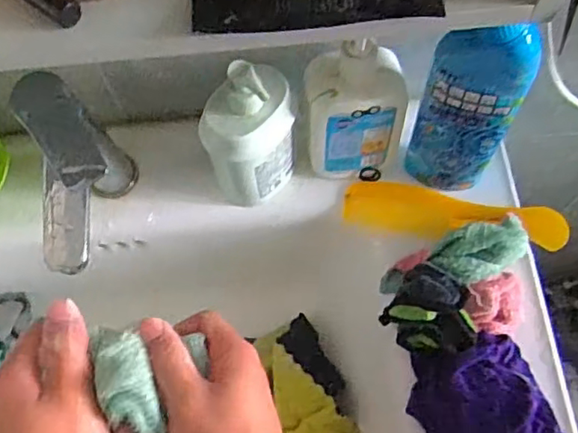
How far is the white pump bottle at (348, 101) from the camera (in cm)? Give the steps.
Edge pixels: (351, 40), (351, 177)
Actual size ≈ 12.2 cm
Size in the image = 177 - 40 = 137 px
Focal length ≈ 600 px
Distance = focal length × actual size / size in the image = 600 × 12.2 / 137 = 53.4 cm
